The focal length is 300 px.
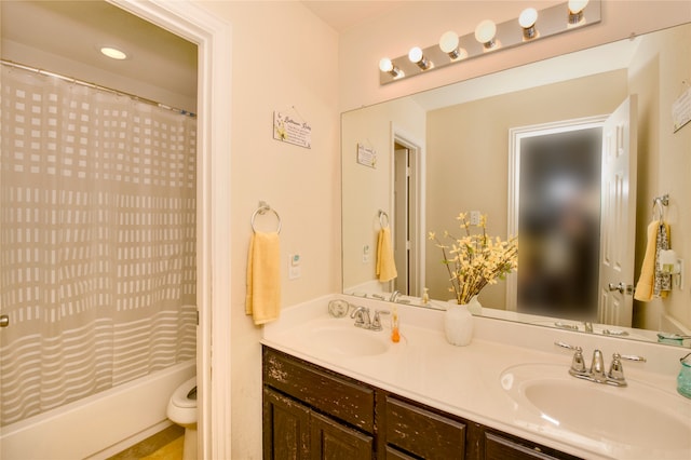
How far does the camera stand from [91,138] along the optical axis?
165 centimetres

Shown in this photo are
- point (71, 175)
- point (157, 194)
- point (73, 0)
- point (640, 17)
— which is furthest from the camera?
point (157, 194)

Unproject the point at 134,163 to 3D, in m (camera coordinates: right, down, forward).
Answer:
(-1.29, -0.41, 1.81)

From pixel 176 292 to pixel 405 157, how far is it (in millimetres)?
1738

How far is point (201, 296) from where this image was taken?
1219mm

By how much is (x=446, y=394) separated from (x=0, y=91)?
7.47 ft

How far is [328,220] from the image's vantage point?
1769mm

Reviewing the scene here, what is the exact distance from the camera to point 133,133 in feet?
5.91

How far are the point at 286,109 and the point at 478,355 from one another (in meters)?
1.40

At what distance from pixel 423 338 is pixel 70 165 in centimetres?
202

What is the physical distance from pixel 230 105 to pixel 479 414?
140cm

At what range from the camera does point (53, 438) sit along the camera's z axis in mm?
1489

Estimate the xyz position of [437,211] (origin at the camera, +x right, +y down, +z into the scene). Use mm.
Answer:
(472, -97, 1514)

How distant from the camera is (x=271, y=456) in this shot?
4.47 ft

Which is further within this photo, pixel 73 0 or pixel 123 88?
pixel 123 88

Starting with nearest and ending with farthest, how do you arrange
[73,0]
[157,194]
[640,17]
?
[640,17]
[73,0]
[157,194]

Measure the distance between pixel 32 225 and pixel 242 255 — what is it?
1.12 metres

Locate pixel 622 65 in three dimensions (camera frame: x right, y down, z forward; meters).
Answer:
(1.02, -0.60, 1.09)

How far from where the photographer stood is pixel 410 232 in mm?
1606

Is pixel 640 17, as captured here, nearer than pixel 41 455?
Yes

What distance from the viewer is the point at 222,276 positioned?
1216 mm

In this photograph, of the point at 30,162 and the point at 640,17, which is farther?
the point at 30,162

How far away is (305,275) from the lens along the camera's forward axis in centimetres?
160
